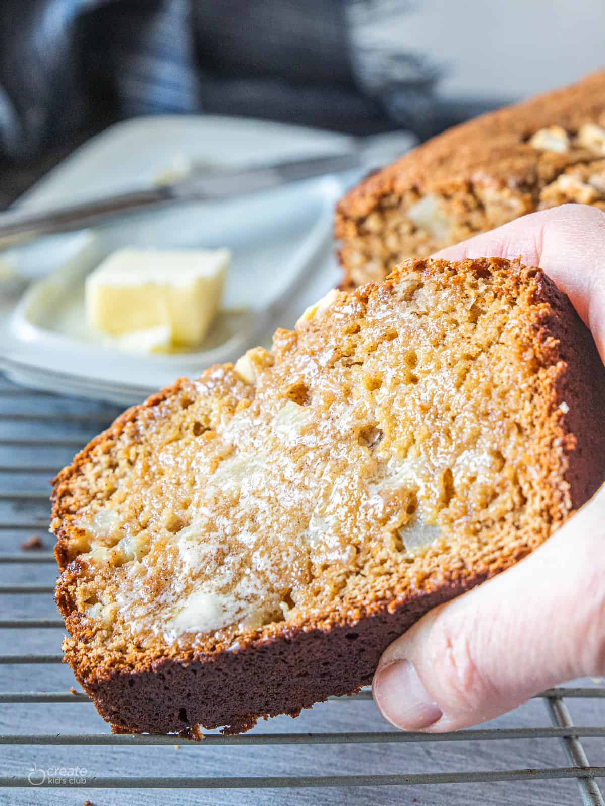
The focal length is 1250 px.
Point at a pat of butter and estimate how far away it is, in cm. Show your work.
Pixel: (157, 292)
Edges: (87, 300), (223, 285)
Size in the image = √((223 − 87)² + (300 − 285)²) = 137 px
Real size ≈ 4.3 cm
Distance = focal length × real size / size in the image = 1250 × 4.3 / 137 = 39.2 cm
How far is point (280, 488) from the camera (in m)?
0.232
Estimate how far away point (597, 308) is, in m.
0.226
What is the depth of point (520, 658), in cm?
19.9
